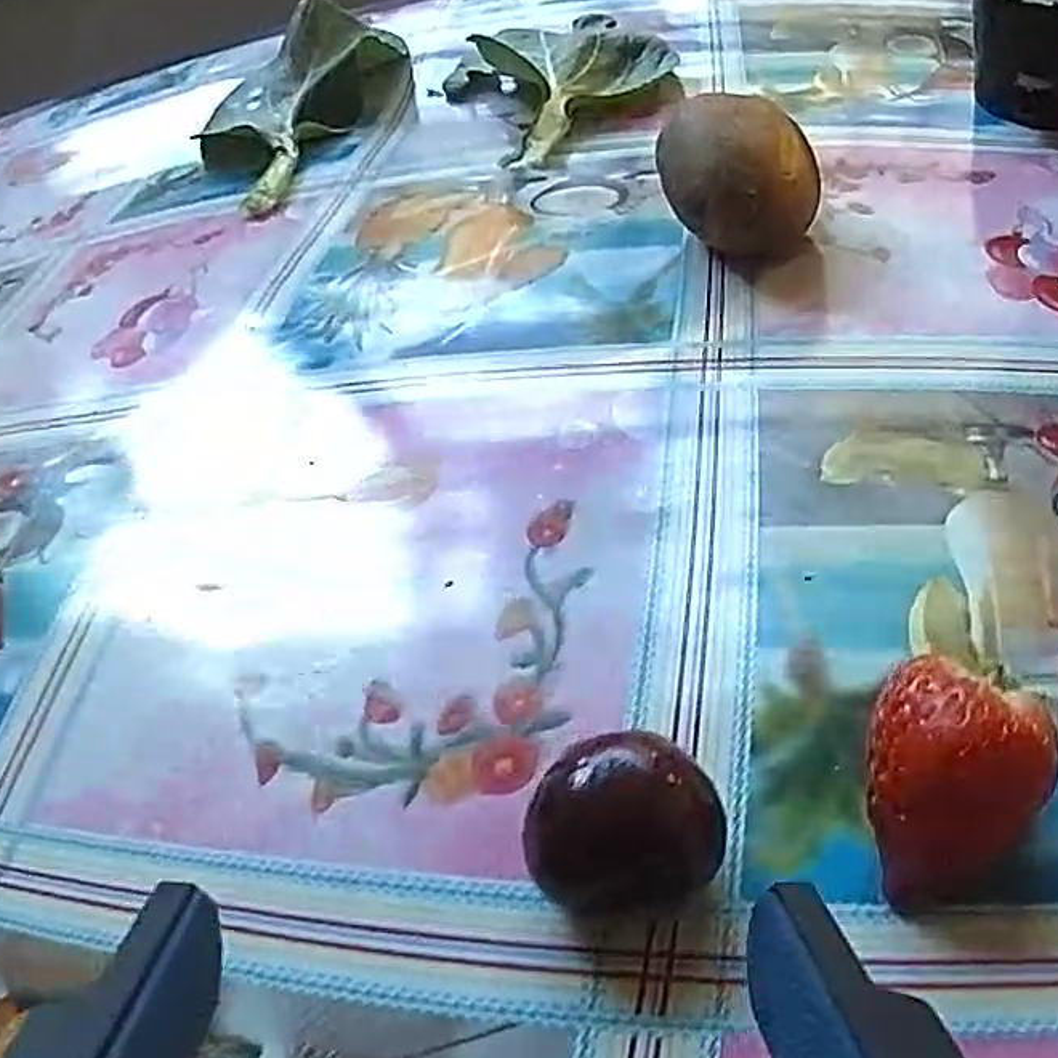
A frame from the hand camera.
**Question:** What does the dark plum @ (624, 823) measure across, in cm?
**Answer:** 3.0cm

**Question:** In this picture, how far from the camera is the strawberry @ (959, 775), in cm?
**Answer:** 12.5cm

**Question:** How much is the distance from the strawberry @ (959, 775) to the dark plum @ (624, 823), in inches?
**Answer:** 1.9in

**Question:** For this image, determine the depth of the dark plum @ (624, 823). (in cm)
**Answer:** 13.8cm

